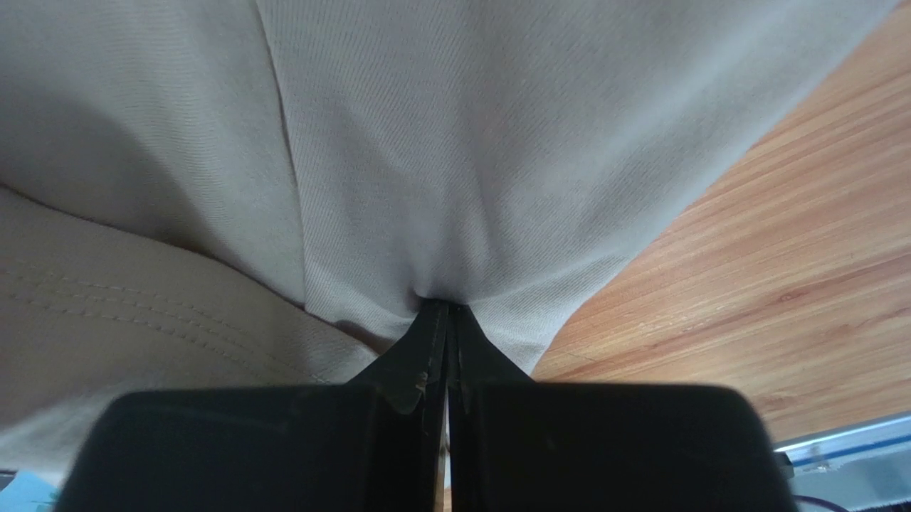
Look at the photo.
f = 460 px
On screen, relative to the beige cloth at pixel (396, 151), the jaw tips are lower.
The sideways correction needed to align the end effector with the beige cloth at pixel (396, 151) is 1.2 cm left.
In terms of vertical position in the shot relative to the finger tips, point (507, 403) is further down.
